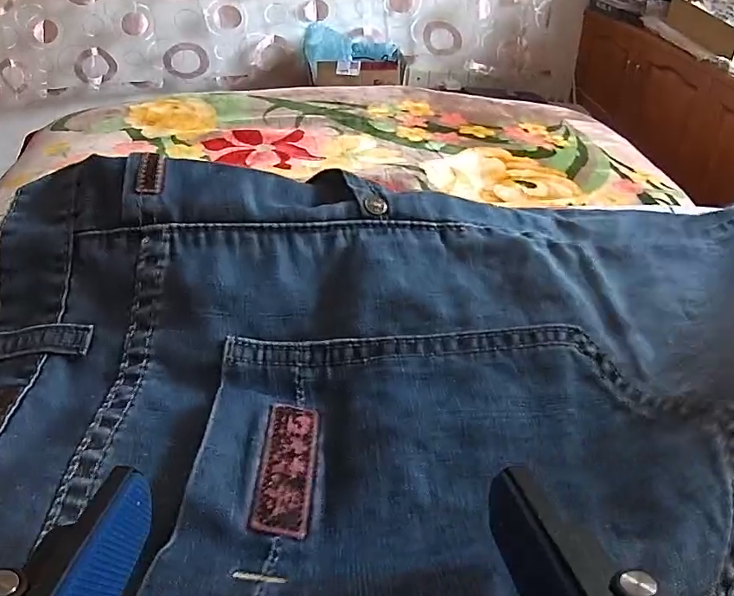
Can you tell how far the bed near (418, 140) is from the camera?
approximately 1.05 meters
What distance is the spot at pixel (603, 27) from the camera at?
approximately 1.77 meters
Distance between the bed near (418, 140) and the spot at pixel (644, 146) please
approximately 1.14 meters
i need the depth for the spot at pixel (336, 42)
approximately 1.69 meters
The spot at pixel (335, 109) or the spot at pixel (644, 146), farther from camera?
the spot at pixel (644, 146)
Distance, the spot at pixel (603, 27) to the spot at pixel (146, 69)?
approximately 1.71 meters
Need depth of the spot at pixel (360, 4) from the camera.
approximately 1.69 meters
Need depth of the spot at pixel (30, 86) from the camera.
approximately 1.54 meters
